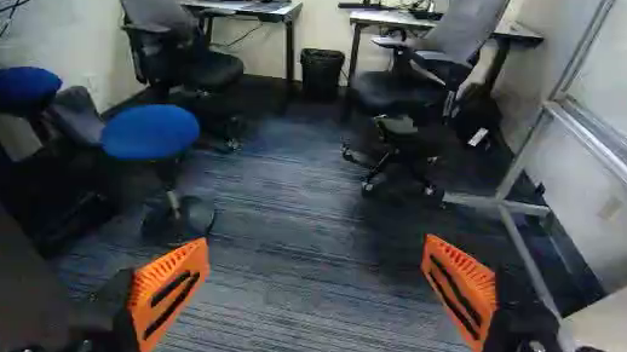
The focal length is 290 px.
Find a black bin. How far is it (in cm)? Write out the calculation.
Location: (321, 65)
Edge pixels: (303, 74), (338, 76)
Size in pixels = sqrt((338 - 303)^2 + (76 - 74)^2) = 35 px
Actual size: about 30.0 cm
Distance from the camera = focal length * actual size / size in pixels = 290 * 30.0 / 35 = 248.6 cm
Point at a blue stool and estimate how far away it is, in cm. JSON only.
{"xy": [19, 92], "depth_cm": 122.8}
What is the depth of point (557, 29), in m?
1.665
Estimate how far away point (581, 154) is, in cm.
134.6
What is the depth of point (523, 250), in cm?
127.9
